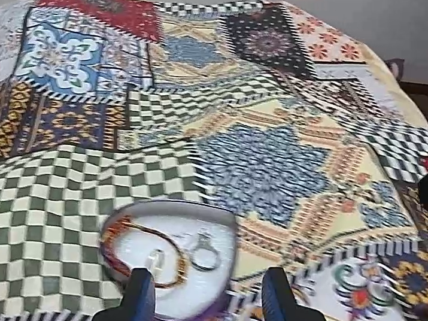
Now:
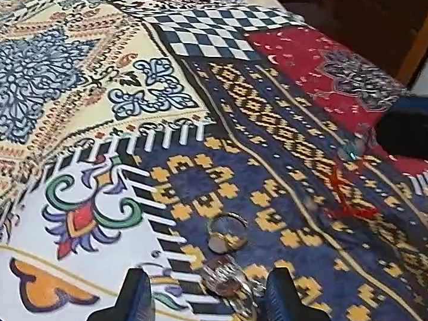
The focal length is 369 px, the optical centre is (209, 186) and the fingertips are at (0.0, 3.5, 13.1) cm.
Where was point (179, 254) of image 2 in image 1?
out of view
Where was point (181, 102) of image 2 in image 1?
[401, 220]
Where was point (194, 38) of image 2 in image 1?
[397, 163]
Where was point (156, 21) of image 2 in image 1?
[368, 142]
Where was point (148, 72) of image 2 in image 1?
[379, 192]
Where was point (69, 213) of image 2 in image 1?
[353, 292]
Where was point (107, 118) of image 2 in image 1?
[362, 226]
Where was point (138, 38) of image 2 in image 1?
[365, 159]
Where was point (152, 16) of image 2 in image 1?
[361, 133]
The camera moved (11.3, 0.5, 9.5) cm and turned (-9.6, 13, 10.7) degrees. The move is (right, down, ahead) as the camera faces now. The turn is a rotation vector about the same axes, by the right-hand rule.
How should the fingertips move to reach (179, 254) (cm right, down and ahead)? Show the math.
Match in image 1: out of view, so can't triangulate
Depth by eye: about 15.4 cm
Right of the camera = (x - centre x) * depth / focal length = (179 - 209) * 15.4 / 369 = -1.3 cm
Down from the camera = (y - centre y) * depth / focal length = (254 - 186) * 15.4 / 369 = 2.8 cm
Offset = (right, down, depth) - fingertips = (-1.3, 2.8, 15.4) - (0.0, 3.5, 13.1) = (-1.3, -0.7, 2.3) cm
Is that point where the fingertips would close? no
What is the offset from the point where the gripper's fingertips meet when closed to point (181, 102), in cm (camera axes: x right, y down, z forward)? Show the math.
Match in image 1: (401, 220)
Lens distortion: too large to triangulate
Depth by eye: about 21.9 cm
Right of the camera = (x - centre x) * depth / focal length = (181 - 209) * 21.9 / 369 = -1.7 cm
Down from the camera = (y - centre y) * depth / focal length = (102 - 186) * 21.9 / 369 = -5.0 cm
Offset = (right, down, depth) - fingertips = (-1.7, -5.0, 21.9) - (0.0, 3.5, 13.1) = (-1.7, -8.5, 8.8) cm
Is that point where the fingertips would close? no
